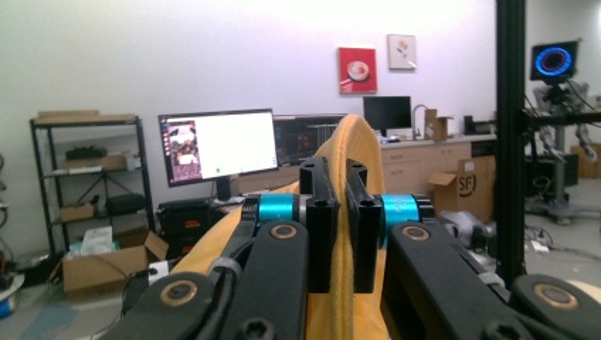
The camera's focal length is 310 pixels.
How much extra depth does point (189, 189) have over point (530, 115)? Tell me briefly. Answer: Roughly 1.67 metres farther from the camera.
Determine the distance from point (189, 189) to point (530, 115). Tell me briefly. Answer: ~2.65 metres
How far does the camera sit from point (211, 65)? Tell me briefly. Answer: Around 2.94 metres.
